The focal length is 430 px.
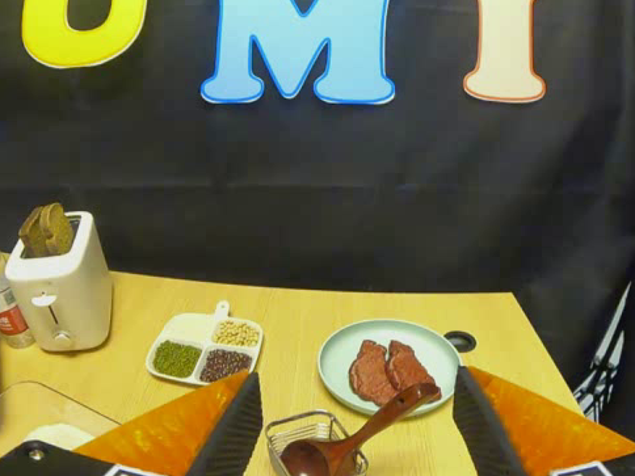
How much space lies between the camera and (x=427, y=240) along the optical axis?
80.6 centimetres

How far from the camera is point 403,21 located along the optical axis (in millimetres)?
624

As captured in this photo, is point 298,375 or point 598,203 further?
point 598,203

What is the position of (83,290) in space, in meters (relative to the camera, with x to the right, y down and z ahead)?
(-0.335, 0.092, 0.535)

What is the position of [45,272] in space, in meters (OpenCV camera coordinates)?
(-0.373, 0.062, 0.488)

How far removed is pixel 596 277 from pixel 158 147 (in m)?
0.944

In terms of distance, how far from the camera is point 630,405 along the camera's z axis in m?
0.696

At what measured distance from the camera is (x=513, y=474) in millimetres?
80

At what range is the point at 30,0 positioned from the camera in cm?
55.0

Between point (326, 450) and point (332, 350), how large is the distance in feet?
0.807

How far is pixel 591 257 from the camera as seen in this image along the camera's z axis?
768mm

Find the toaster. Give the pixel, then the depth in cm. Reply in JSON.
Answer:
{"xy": [66, 293], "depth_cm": 50.6}

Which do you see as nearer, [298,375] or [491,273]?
[298,375]

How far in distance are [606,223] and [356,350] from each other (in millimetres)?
609

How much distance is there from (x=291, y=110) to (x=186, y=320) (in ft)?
1.424

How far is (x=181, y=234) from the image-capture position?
80.1 cm

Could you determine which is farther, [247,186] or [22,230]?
[247,186]

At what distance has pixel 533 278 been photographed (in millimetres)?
832
